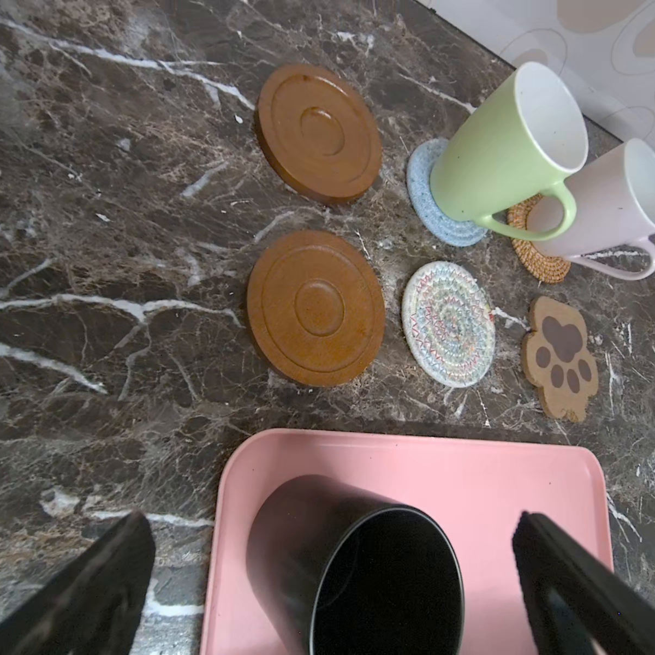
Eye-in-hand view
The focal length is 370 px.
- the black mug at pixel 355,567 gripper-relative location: 1.3 centimetres right, 15.0 centimetres down, 8.5 centimetres forward
